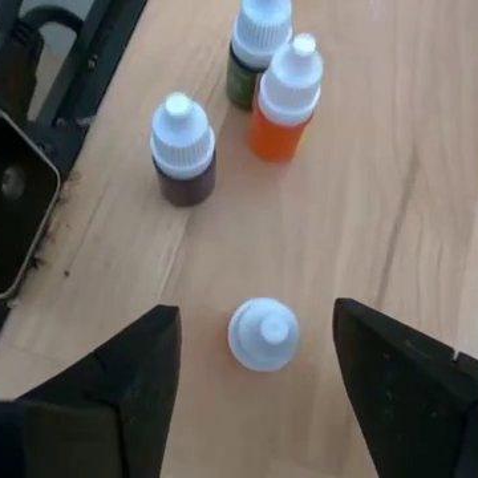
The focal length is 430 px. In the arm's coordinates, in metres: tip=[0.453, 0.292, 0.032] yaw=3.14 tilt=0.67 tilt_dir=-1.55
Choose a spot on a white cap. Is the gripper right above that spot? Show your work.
White cap: pixel (263, 332)
Spot straight below the gripper: (258, 314)
Offset right in the image ≈ 0.000 m
Offset up in the image ≈ -0.006 m
Image right, in the arm's axes = (cos(yaw), sin(yaw)) = (cos(3.14), sin(3.14)) = (-1.000, 0.002)
Image up, in the arm's axes = (-sin(yaw), cos(yaw)) = (-0.002, -1.000)
Move = offset right * image right + offset up * image up = 0.000 * (-1.000, 0.002) + (-0.006) * (-0.002, -1.000) = (0.000, 0.006) m
New position = tip + move = (0.453, 0.292) + (0.000, 0.006) = (0.453, 0.298) m
Distance to move = sqrt(0.000^2 + 0.006^2) = 0.006 m
Lined up (within 0.02 m)? 0.006 < 0.02, so yes
